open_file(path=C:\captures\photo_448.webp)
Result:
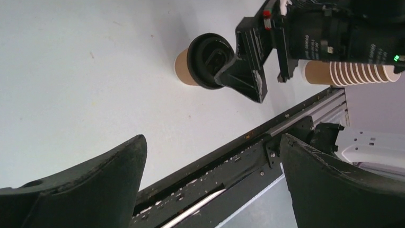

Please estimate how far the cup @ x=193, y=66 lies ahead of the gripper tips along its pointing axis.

0.190 metres

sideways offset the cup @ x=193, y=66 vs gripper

left by 0.030 metres

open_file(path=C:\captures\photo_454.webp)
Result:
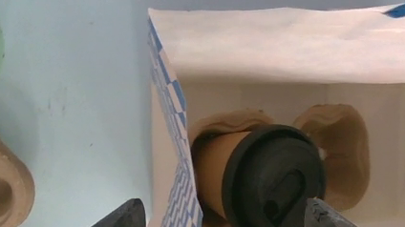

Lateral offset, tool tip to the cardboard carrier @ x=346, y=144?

right by 0.122 metres

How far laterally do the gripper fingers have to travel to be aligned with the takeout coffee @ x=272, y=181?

right by 0.032 metres

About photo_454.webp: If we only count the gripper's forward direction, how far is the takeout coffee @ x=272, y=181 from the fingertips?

0.086 metres

